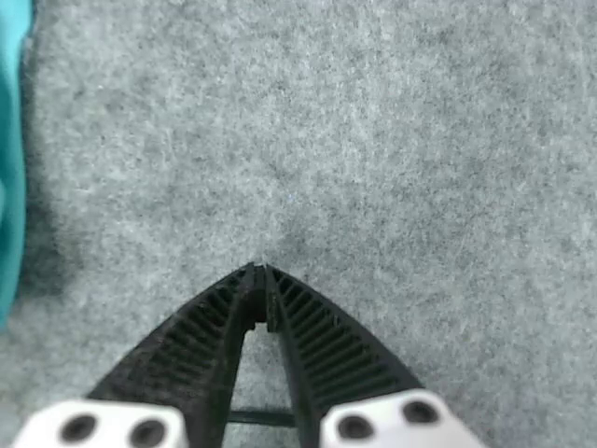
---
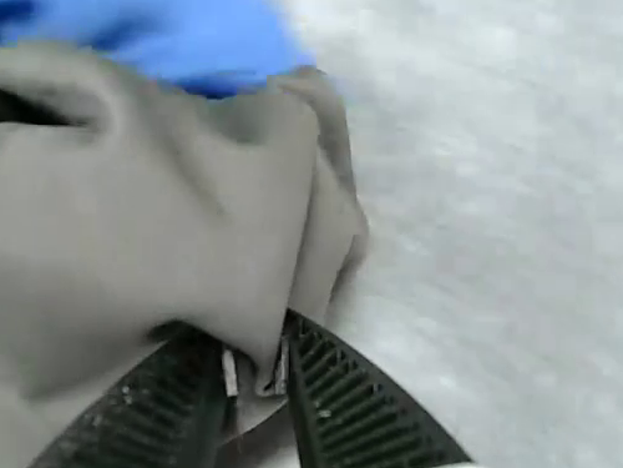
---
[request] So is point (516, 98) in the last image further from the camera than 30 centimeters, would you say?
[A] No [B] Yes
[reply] [A]
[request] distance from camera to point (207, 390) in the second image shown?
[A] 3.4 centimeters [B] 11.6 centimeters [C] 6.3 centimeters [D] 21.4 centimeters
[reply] [B]
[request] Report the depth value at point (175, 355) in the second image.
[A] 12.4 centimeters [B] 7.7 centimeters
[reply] [A]
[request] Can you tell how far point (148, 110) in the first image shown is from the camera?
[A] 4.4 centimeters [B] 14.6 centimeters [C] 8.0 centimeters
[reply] [B]
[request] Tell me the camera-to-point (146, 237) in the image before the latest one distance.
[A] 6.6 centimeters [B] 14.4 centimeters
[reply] [B]
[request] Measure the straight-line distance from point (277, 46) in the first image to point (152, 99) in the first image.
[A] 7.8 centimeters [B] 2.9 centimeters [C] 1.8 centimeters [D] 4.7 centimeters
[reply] [D]
